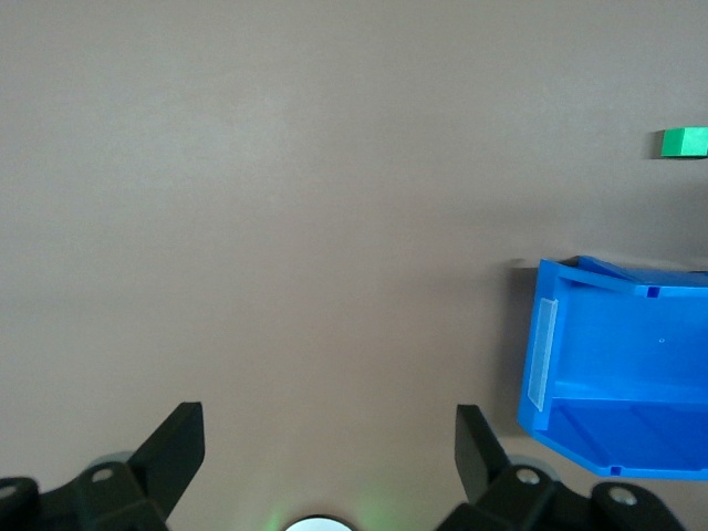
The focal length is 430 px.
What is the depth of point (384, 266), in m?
0.601
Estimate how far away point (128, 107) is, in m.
0.563
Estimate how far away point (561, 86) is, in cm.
54.2
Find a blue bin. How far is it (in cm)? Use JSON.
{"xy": [615, 387], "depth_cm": 63.3}
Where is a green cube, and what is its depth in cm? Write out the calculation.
Location: (684, 141)
Edges: (684, 127), (684, 156)
Size in pixels = 156 - 127 = 29 px
True size: about 3.4 cm
Depth = focal length * true size / size in pixels = 430 * 3.4 / 29 = 50.4 cm
